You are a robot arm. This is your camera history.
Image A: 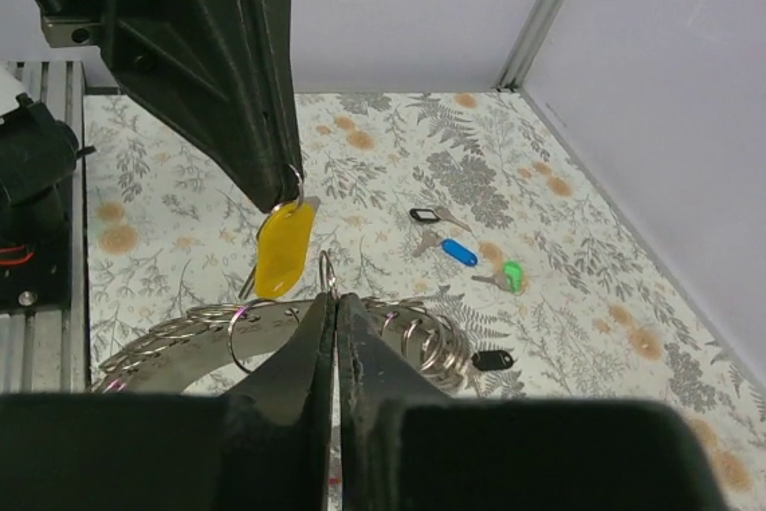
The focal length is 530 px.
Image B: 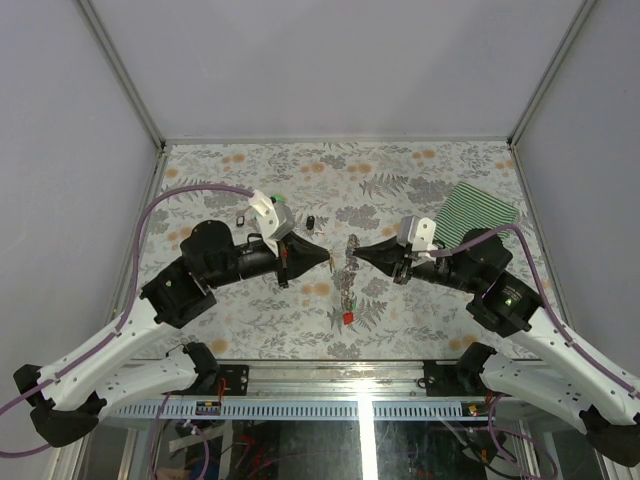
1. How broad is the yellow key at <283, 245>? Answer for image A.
The real-world width of the yellow key at <283, 245> is close to 1.8 cm.
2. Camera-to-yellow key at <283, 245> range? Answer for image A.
The yellow key at <283, 245> lies at roughly 17.8 cm from the camera.
